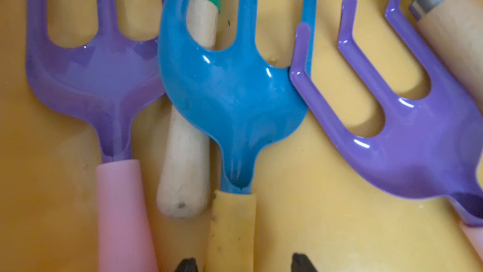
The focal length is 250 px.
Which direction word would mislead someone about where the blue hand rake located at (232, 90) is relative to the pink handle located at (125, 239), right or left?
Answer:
Left.
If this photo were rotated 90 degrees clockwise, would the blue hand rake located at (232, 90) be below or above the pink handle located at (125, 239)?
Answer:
Below.
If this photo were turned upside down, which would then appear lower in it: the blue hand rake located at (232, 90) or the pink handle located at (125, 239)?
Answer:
The blue hand rake.
